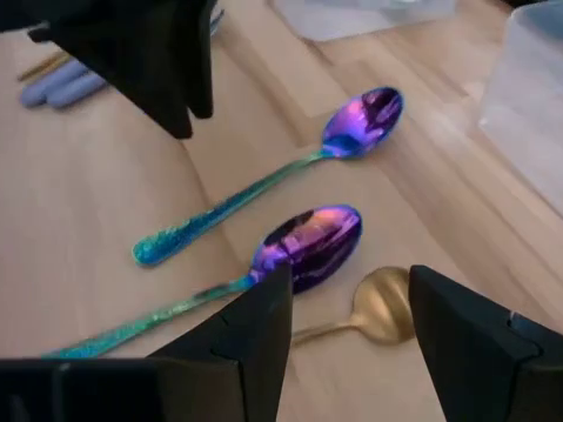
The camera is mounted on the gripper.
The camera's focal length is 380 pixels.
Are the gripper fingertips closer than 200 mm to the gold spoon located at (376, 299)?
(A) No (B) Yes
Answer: (B)
